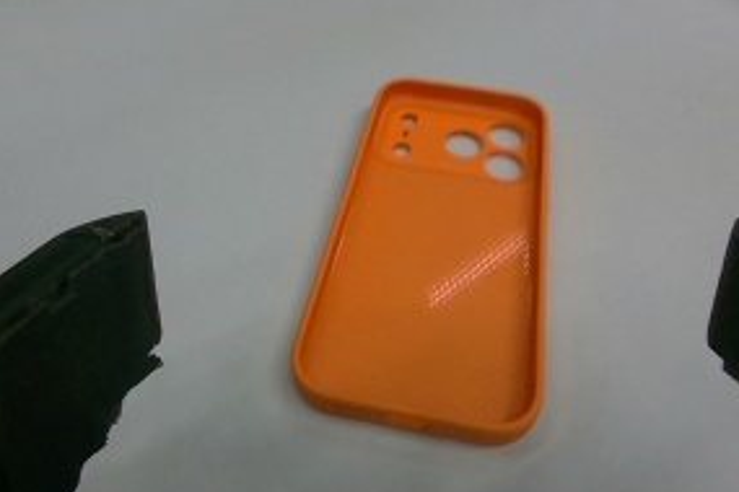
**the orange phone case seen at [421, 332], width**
7.7 cm

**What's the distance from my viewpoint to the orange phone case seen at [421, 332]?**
18.3 cm

